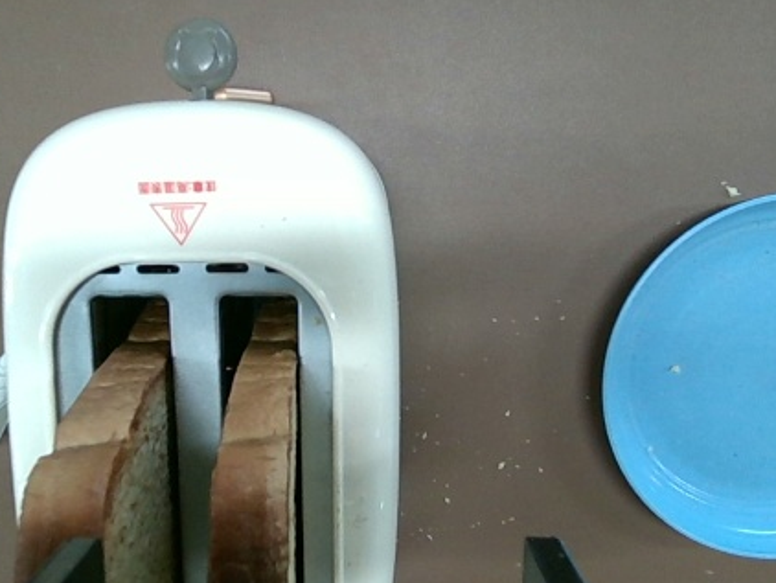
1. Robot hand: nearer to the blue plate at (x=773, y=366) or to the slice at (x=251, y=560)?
slice
